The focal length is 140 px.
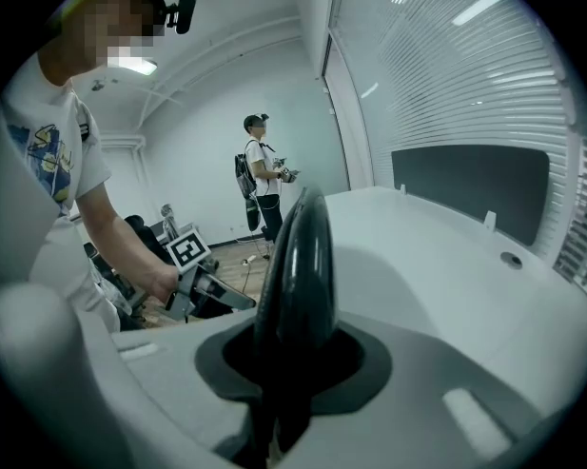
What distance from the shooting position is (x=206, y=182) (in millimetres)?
2389

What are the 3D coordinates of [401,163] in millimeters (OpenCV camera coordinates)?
(594, -401, 636)

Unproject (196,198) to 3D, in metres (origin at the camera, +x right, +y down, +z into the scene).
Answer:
(-1.925, -0.723, 2.506)

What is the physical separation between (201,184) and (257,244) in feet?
5.23

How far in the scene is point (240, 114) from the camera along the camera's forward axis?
190.7 cm

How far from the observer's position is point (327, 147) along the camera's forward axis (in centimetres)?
196.1

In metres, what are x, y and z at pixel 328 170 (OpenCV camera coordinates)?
(0.546, -0.999, 2.100)

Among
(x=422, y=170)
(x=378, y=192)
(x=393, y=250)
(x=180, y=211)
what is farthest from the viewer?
(x=180, y=211)

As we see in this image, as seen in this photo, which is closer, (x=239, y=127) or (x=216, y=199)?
(x=239, y=127)

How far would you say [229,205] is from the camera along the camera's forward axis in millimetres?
2541

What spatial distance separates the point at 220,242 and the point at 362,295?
309.0 centimetres

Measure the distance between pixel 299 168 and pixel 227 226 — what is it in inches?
68.34

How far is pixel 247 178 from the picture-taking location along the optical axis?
1349mm

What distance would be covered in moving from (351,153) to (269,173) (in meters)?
1.06

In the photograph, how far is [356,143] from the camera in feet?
4.28

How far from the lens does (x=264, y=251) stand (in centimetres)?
221.1

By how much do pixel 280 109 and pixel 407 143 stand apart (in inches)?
82.43

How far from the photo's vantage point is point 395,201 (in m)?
0.62

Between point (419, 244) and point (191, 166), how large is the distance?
329.5 centimetres

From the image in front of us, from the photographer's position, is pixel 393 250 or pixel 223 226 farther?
pixel 223 226

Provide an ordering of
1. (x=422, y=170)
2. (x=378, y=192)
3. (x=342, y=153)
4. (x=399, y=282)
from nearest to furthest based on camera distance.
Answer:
1. (x=399, y=282)
2. (x=422, y=170)
3. (x=378, y=192)
4. (x=342, y=153)

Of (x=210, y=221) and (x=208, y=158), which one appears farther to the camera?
(x=210, y=221)

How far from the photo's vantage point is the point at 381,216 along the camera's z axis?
509 millimetres
